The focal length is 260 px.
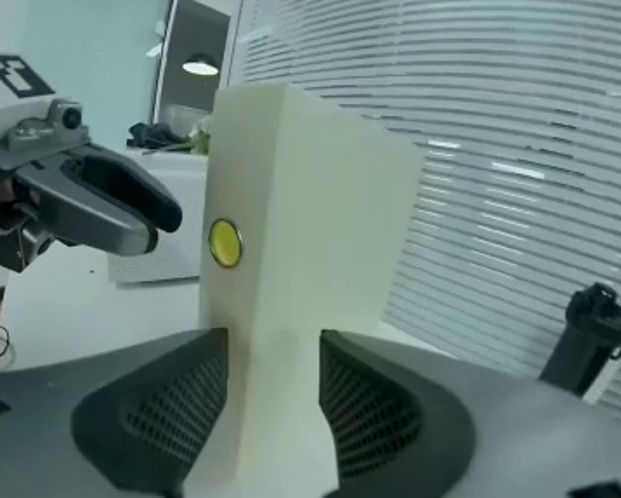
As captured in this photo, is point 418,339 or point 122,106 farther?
point 122,106

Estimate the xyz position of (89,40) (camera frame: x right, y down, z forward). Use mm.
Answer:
(-1224, -1133, 871)

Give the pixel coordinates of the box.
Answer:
[304, 202]

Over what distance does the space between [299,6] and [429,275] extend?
0.784 metres

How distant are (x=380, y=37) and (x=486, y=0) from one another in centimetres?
22.8

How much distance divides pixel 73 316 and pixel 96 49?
5.245 feet

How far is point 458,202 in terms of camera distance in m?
0.429

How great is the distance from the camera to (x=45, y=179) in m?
0.101

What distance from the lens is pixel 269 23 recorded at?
2.116 ft

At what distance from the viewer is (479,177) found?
0.399m

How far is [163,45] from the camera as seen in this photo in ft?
3.830

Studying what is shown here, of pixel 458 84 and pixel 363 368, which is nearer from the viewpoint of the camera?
pixel 363 368

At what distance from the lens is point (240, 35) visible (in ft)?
2.351

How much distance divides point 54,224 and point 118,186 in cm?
7.3

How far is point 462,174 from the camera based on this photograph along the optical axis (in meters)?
0.418

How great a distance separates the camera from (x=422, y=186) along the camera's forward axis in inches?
18.36

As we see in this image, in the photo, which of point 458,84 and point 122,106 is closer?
point 458,84

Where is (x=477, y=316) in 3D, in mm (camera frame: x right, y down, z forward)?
(291, 123, 428)
